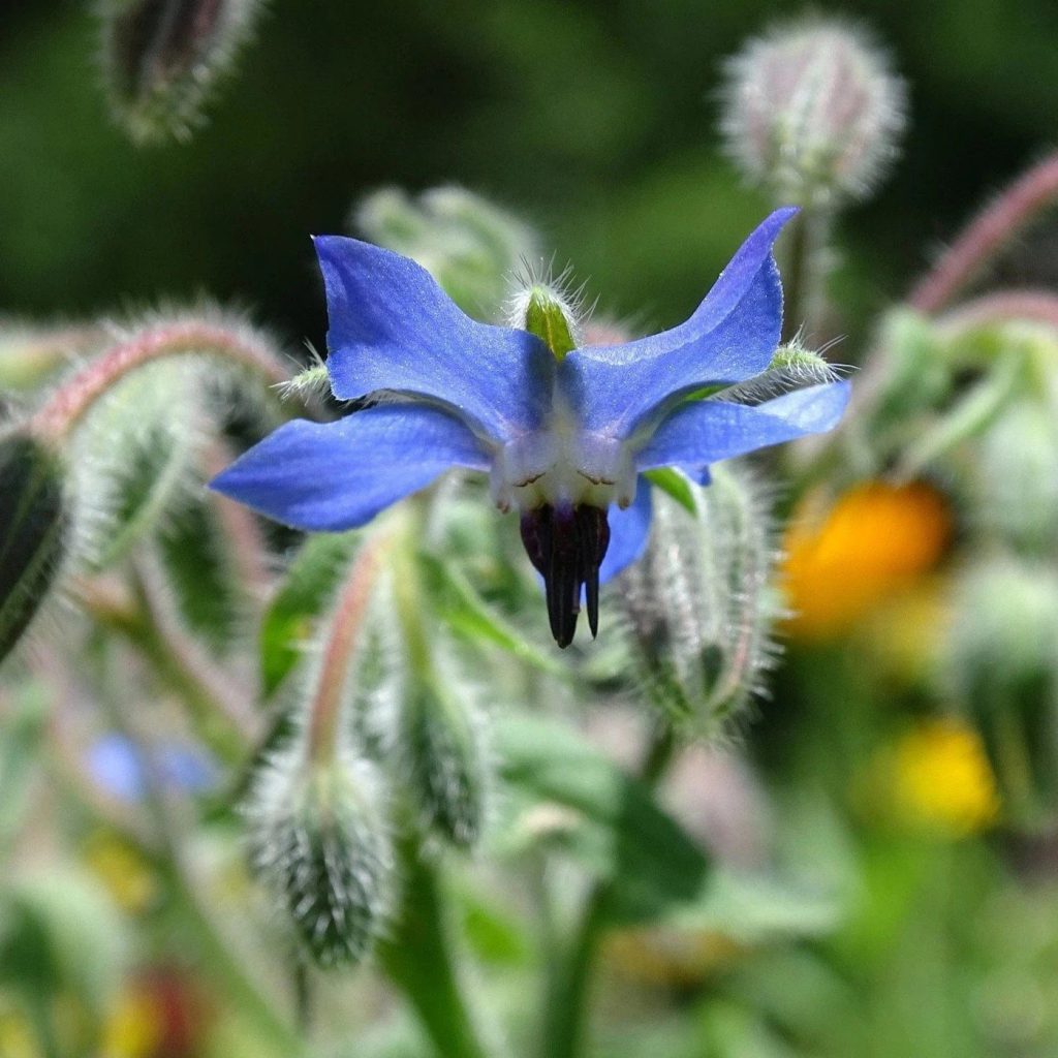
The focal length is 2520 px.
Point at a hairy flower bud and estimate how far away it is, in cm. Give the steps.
Pixel: (703, 602)
Endpoints: (690, 729), (719, 467)
Size in the image = sqrt((719 - 690)^2 + (729 - 467)^2) = 264 px
Actual size ≈ 1.1 cm
Depth = focal length * actual size / size in the image = 2520 * 1.1 / 264 = 10.5 cm
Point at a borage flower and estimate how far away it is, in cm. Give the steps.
Pixel: (530, 409)
Endpoints: (213, 484), (847, 394)
Size in the image = sqrt((847 - 213)^2 + (484 - 394)^2) = 640 px
Actual size ≈ 2.5 cm
Depth = focal length * actual size / size in the image = 2520 * 2.5 / 640 = 9.8 cm
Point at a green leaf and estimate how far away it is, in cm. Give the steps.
Pixel: (603, 818)
Endpoints: (501, 720), (690, 900)
Size in the image = sqrt((690 - 501)^2 + (900 - 720)^2) = 261 px
Actual size ≈ 1.3 cm
Depth = focal length * actual size / size in the image = 2520 * 1.3 / 261 = 12.6 cm
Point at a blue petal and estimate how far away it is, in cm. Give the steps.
Pixel: (348, 466)
Endpoints: (219, 491), (475, 438)
Size in the image = sqrt((475 - 219)^2 + (491 - 438)^2) = 261 px
Actual size ≈ 1.0 cm
Depth = focal length * actual size / size in the image = 2520 * 1.0 / 261 = 9.7 cm
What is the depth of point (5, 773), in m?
0.14
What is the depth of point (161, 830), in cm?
14.5
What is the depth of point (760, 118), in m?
0.13
